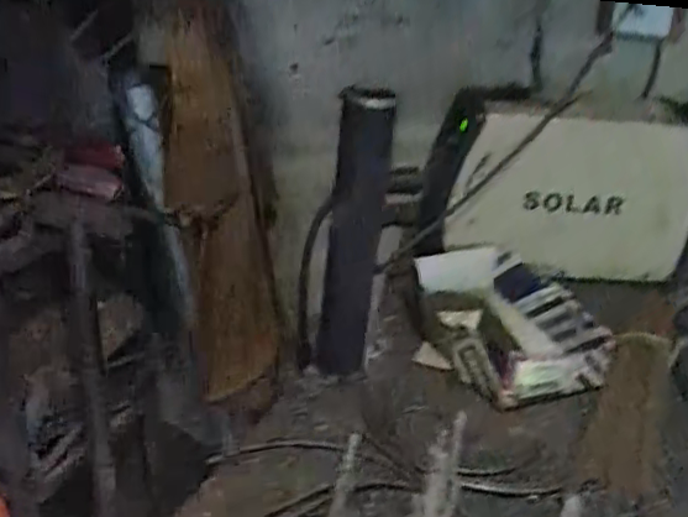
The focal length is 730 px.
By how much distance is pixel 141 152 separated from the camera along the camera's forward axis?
1.159 metres

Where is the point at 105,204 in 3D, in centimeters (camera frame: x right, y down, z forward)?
(-39.2, -8.9, 122.7)

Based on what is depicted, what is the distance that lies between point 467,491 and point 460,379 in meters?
0.169

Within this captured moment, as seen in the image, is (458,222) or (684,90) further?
(684,90)

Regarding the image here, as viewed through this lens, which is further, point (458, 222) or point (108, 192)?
point (108, 192)

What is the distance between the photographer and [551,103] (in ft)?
3.019

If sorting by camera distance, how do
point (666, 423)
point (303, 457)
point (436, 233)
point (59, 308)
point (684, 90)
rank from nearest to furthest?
point (303, 457), point (666, 423), point (436, 233), point (684, 90), point (59, 308)

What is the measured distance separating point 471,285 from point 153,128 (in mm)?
508

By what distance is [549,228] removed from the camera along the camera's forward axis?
93.1 cm

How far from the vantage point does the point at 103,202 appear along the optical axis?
1226mm

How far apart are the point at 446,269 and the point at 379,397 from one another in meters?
0.224

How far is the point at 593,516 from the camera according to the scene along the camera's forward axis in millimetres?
600

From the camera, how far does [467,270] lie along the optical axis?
0.935m

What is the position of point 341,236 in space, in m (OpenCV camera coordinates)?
(-0.003, -0.027, 0.905)

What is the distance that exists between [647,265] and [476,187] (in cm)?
27.0

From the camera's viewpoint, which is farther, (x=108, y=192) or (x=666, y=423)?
(x=108, y=192)

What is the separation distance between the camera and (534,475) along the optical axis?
0.646m

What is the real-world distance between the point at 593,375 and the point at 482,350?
116mm

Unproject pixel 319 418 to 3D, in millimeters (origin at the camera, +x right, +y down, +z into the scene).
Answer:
(-25, 162, 741)

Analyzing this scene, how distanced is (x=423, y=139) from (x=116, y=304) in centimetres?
64.8

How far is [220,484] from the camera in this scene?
61.5 centimetres

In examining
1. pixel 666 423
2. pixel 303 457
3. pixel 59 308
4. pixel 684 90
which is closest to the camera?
pixel 303 457

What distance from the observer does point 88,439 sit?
139.4cm
